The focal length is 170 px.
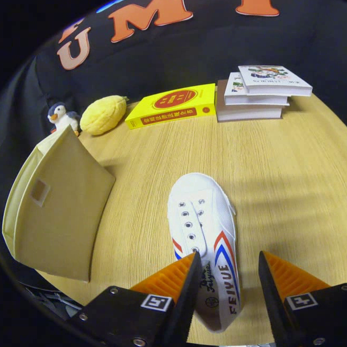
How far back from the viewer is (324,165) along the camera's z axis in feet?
0.729

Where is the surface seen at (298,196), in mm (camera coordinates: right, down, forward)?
(182, 39, 206)

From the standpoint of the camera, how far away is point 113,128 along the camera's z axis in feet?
1.908

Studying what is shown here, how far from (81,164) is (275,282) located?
32.7 cm

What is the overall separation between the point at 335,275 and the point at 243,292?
0.124 m

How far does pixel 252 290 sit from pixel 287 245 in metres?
0.082

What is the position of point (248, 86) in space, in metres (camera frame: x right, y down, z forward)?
(0.145, -0.224, 0.312)

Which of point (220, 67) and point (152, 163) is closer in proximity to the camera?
point (152, 163)

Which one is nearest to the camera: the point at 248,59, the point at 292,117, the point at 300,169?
the point at 300,169

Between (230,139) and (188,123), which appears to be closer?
(230,139)

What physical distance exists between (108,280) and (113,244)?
2.89 inches

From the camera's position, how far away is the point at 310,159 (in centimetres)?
24.2

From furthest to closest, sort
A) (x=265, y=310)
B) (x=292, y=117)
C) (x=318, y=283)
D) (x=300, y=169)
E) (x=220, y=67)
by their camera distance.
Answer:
(x=220, y=67) > (x=292, y=117) > (x=300, y=169) > (x=265, y=310) > (x=318, y=283)

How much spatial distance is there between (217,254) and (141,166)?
28.0cm

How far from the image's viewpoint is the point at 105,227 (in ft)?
0.983

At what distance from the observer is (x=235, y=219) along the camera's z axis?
0.729ft

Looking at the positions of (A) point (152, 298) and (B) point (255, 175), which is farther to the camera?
(B) point (255, 175)

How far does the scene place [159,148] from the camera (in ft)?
1.322

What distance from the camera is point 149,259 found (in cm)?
22.5

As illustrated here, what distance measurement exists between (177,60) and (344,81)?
0.713 metres

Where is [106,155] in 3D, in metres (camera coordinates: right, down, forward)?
(-0.194, -0.057, 0.471)

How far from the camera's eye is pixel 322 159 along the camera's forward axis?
0.759 feet

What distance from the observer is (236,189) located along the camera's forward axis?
25.7 centimetres
